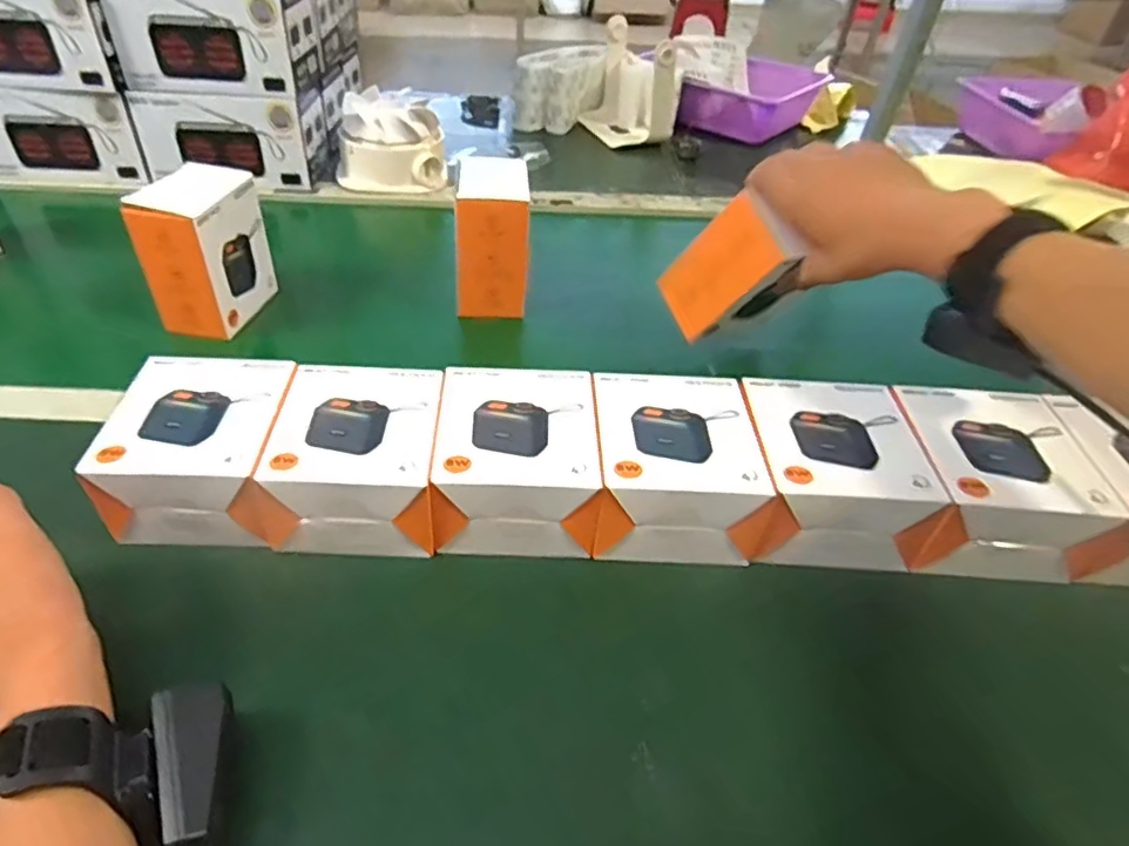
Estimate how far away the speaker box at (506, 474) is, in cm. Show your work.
Opposite edges: (516, 368), (516, 556)
Actual size ~ 12.2 cm
Apparent size = 556 - 368 = 188 px
Focal length ~ 680 px
Distance from the camera = focal length * actual size / apparent size = 680 * 12.2 / 188 = 44.1 cm
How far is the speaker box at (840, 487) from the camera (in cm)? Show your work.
Opposite edges: (743, 381), (963, 541)
Actual size ~ 17.7 cm
Apparent size = sqrt((963 - 743)**2 + (541 - 381)**2) = 272 px
Distance from the camera = focal length * actual size / apparent size = 680 * 17.7 / 272 = 44.2 cm
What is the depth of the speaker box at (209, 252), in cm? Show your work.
Opposite edges: (176, 171), (237, 334)
Actual size ~ 15.5 cm
Apparent size = sqrt((237 - 176)**2 + (334 - 171)**2) = 174 px
Distance from the camera = focal length * actual size / apparent size = 680 * 15.5 / 174 = 60.6 cm
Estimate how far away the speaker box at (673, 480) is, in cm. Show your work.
Opposite edges: (684, 376), (684, 564)
Actual size ~ 12.1 cm
Apparent size = 564 - 376 = 188 px
Distance from the camera = focal length * actual size / apparent size = 680 * 12.1 / 188 = 43.8 cm
